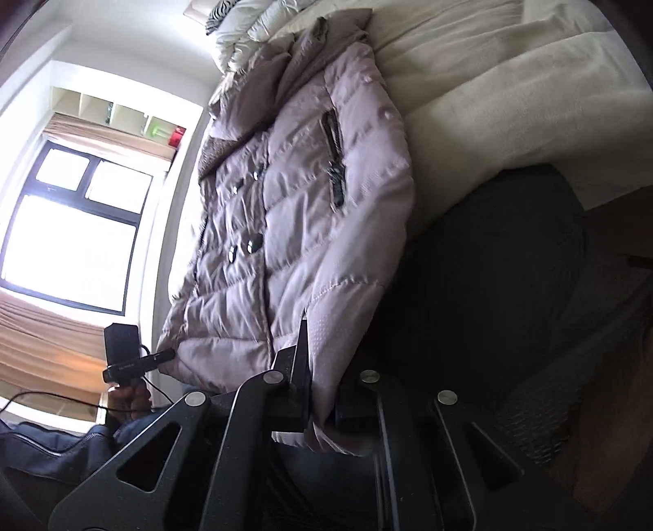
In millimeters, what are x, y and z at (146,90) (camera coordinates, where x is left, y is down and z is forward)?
(1456, -1440, 1338)

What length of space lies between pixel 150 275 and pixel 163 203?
2.086ft

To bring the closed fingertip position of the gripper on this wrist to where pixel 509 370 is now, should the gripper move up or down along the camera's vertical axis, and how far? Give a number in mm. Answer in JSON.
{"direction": "down", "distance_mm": 27}

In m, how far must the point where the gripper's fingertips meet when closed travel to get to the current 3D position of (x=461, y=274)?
0.10

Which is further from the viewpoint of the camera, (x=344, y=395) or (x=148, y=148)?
(x=148, y=148)

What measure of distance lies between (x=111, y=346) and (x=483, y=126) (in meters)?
0.56

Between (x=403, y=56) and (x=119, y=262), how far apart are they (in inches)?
99.25

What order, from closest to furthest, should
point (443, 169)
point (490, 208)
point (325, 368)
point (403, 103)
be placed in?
point (325, 368), point (490, 208), point (443, 169), point (403, 103)

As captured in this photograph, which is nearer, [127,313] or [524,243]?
[524,243]

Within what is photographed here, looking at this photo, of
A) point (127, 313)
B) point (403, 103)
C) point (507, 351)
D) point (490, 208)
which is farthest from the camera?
point (127, 313)

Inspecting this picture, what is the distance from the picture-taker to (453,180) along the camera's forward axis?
0.512 ft

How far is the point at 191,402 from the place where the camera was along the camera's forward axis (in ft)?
0.20

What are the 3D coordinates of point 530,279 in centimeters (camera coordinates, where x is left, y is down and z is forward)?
(-12.5, 1.0, 11.0)

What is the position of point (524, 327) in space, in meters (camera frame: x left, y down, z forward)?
(-0.120, 0.038, 0.107)

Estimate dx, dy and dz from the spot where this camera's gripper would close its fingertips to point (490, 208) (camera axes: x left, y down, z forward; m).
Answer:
(-0.112, -0.073, 0.007)

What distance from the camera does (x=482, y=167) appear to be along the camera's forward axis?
0.14 metres

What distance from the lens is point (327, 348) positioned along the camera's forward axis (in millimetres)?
83

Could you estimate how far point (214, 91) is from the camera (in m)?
1.79

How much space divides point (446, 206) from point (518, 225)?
55 millimetres

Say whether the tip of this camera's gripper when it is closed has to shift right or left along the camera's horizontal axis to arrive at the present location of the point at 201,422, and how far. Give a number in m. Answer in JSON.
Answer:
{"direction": "left", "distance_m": 0.034}

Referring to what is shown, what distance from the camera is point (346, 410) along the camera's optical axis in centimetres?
6.7

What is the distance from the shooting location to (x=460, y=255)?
0.15 meters

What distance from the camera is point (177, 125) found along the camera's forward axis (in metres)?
1.90

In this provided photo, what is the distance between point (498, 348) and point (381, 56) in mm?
341

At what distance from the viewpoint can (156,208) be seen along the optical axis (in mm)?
2068

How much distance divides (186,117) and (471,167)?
2.42 meters

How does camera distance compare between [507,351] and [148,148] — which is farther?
[148,148]
